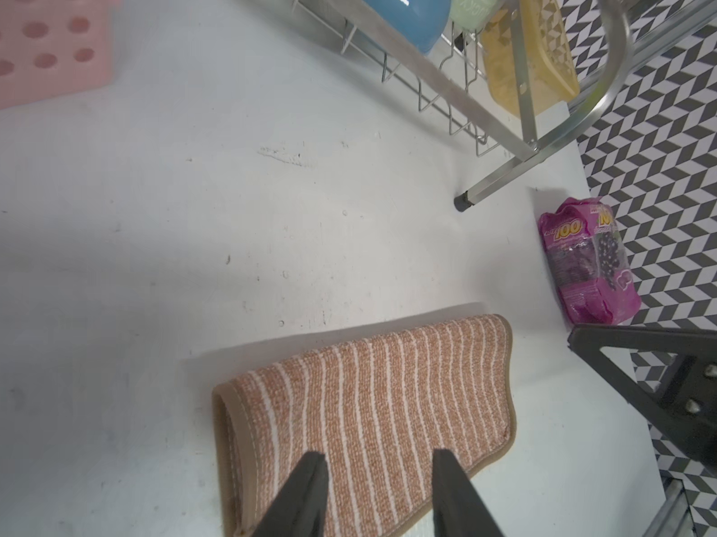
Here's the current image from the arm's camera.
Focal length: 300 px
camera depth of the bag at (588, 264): 392 mm
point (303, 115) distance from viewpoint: 245 mm
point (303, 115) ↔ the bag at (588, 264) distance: 381 mm
